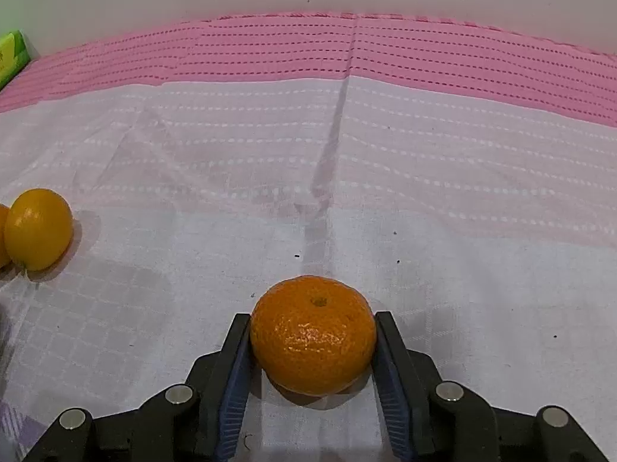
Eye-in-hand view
The breadth of the tangerine at pixel (312,325) is about 1.4in.
The distance between the camera and the tan round fruit at pixel (38,231) comes out to 5.3in.
